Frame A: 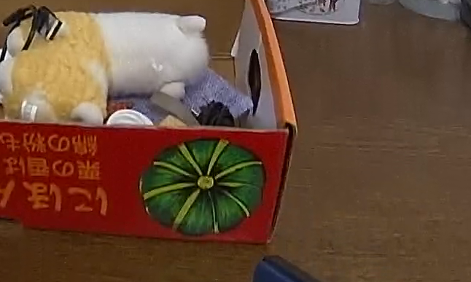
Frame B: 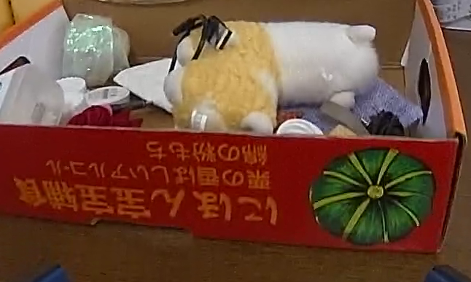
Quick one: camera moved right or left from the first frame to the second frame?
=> left
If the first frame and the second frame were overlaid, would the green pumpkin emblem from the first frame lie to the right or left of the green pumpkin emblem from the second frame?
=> left
